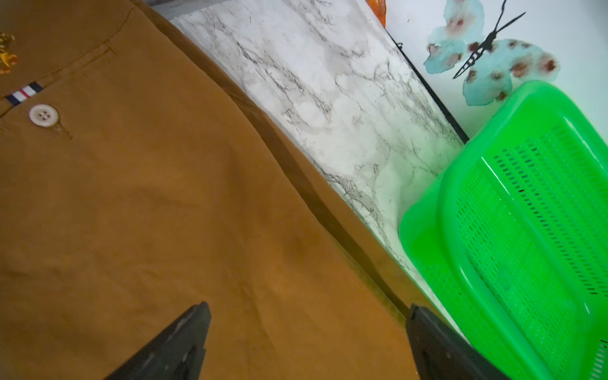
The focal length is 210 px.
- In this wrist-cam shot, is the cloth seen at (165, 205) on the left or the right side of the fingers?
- Left.
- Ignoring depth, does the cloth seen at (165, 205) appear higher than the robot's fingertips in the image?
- Yes.
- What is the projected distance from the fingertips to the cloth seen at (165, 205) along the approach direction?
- Around 72 millimeters.
